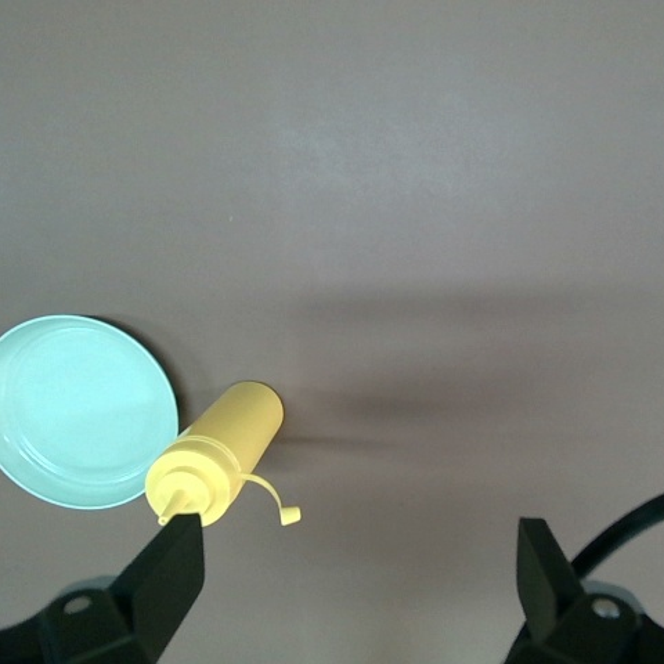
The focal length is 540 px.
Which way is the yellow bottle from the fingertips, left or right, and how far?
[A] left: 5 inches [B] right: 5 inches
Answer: A
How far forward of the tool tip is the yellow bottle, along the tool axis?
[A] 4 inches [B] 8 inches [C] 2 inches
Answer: B
